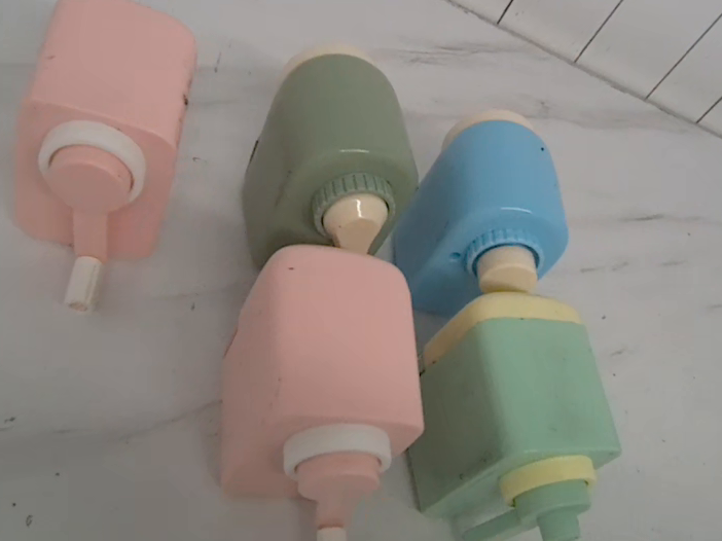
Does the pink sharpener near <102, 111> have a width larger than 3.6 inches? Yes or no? no
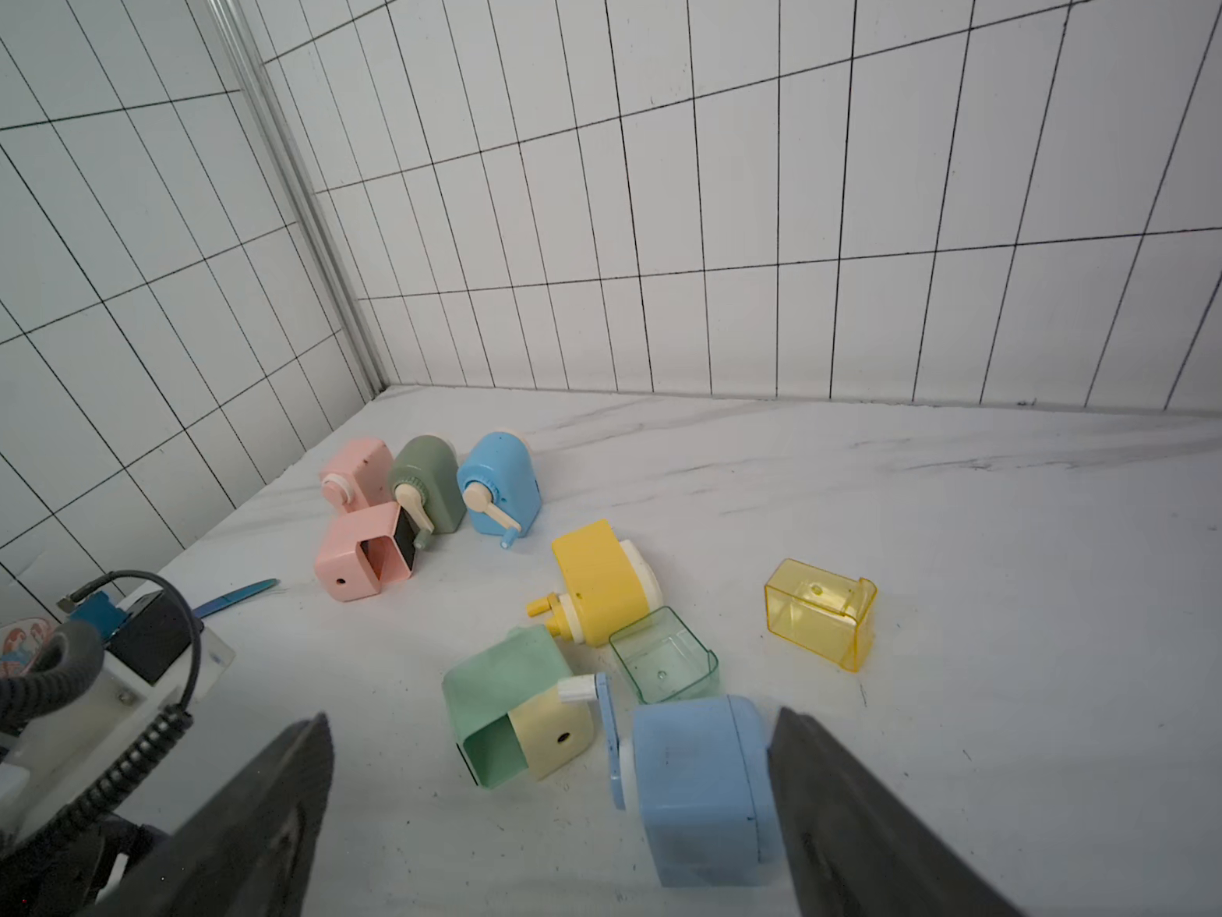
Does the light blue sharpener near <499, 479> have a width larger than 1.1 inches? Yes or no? yes
